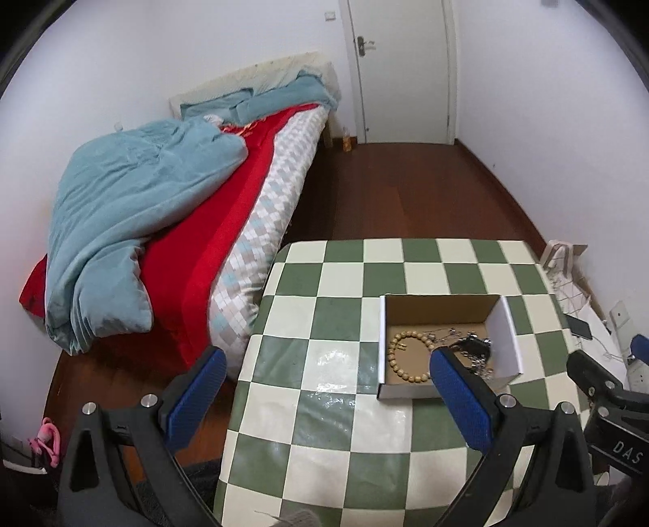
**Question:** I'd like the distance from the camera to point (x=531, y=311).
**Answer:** 31.9 centimetres

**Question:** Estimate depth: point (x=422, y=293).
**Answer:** 38.4 centimetres

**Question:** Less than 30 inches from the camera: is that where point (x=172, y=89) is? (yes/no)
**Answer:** No

